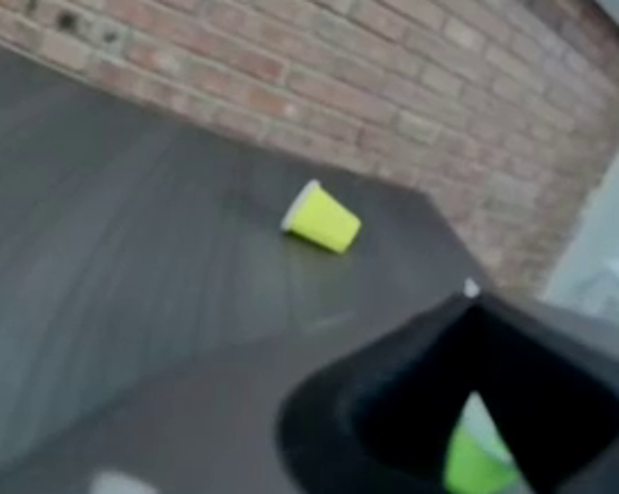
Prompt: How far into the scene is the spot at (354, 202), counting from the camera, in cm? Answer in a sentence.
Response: Along the camera's viewing axis, the spot at (354, 202) is 61.0 cm out.

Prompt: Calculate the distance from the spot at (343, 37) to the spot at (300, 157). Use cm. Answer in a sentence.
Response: The spot at (300, 157) lies at a distance from the spot at (343, 37) of about 24.9 cm.

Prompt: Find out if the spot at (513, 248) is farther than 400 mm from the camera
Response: yep

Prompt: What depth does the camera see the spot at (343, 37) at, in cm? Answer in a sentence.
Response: The estimated depth of the spot at (343, 37) from the camera is 56.7 cm.

